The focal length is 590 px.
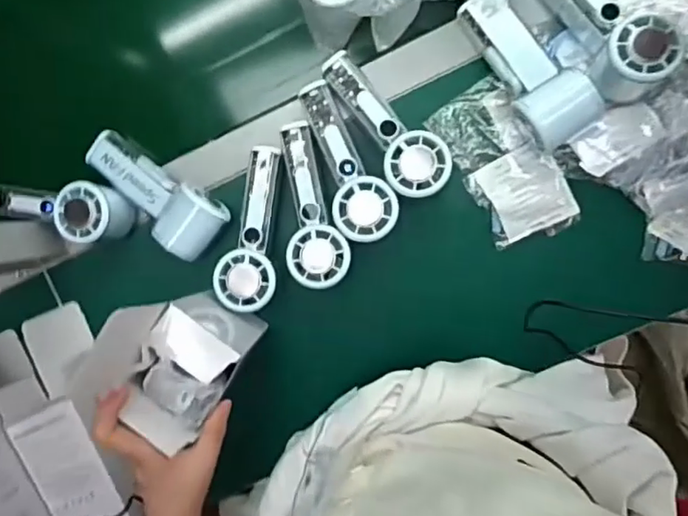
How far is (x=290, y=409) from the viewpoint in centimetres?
60.9

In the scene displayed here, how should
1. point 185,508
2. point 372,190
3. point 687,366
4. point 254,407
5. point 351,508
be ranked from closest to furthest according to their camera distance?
point 351,508 < point 185,508 < point 372,190 < point 254,407 < point 687,366

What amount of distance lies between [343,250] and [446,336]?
168 millimetres

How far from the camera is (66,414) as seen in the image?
21.43 inches

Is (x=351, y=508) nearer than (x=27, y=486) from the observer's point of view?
Yes

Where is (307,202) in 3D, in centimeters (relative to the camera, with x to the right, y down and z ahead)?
(-3.4, -5.2, 54.4)

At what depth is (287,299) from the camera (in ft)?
1.957

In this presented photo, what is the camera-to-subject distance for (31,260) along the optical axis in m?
0.589

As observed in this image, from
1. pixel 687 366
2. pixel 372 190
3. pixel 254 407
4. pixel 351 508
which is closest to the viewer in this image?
pixel 351 508

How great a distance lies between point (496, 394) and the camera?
480 millimetres

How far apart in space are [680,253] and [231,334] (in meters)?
0.418

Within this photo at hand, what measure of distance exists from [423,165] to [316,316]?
0.190m

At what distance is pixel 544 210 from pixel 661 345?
16.01 inches

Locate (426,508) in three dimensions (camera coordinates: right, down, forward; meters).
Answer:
(0.042, 0.128, 0.304)

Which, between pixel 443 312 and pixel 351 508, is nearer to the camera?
pixel 351 508

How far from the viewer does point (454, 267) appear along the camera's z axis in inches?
23.90

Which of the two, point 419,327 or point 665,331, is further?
point 665,331

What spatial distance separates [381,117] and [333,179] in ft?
0.228

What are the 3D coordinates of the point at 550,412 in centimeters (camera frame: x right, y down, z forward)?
(16.3, 12.3, 48.0)

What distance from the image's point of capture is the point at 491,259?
23.53 inches

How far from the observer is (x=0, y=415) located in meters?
0.541

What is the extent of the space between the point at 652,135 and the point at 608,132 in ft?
0.118

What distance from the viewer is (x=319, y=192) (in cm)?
54.8
